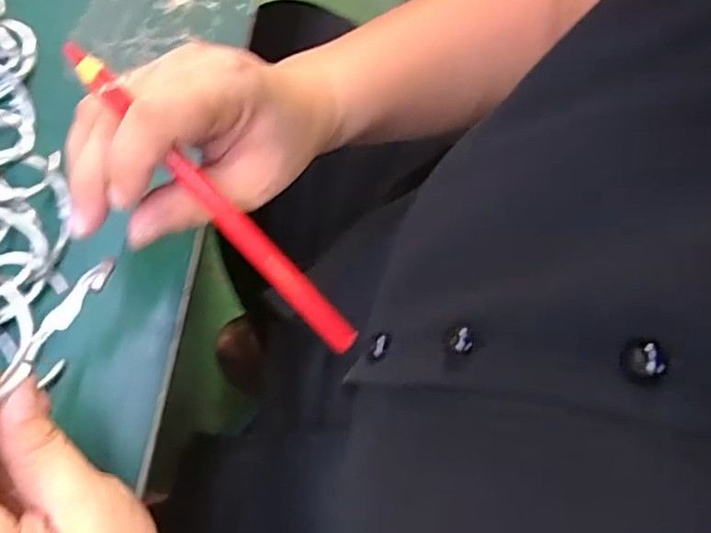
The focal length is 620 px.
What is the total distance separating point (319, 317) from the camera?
0.869 ft

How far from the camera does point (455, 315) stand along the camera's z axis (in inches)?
8.79

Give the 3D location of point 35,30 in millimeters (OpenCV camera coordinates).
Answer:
(-192, -141, 327)

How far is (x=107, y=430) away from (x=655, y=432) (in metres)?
0.254

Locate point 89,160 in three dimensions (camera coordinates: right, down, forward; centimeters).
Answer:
(-9.9, -3.9, 21.2)

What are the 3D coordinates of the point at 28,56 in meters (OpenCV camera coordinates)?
(-0.191, -0.122, 0.319)

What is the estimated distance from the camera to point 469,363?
21.0 cm

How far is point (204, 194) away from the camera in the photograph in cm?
23.1

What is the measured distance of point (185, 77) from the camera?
211 millimetres

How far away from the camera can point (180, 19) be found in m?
0.349

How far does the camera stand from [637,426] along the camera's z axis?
0.184 m

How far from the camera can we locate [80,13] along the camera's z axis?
33.7 cm

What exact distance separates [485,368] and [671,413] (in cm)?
4.5

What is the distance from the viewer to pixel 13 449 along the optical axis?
0.663 ft

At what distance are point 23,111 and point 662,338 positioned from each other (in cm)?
30.9
